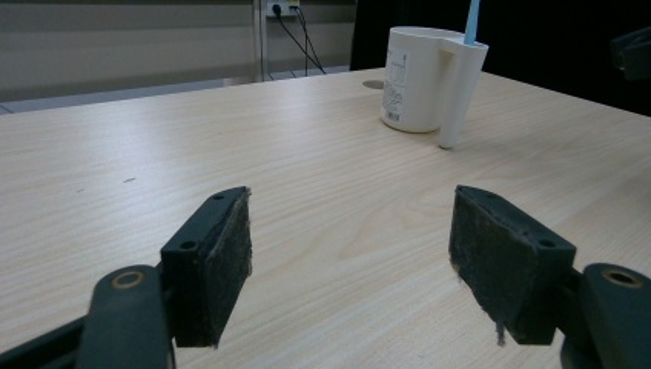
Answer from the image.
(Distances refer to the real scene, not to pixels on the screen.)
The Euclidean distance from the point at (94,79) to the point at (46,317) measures 1.495 m.
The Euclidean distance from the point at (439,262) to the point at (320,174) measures 0.120 m.
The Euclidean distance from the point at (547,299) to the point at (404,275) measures 0.125 m.
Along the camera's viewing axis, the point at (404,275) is 0.190 m out.
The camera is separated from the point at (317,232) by 0.216 m.
